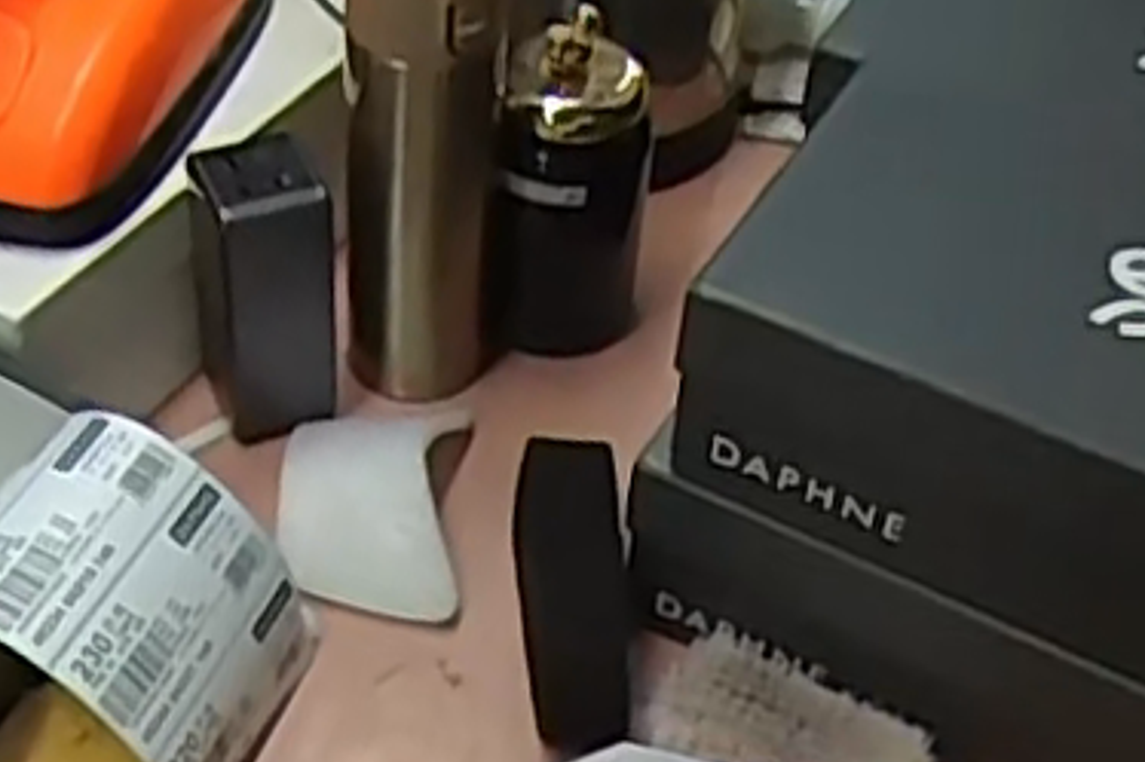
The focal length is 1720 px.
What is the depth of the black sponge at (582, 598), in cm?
69.3
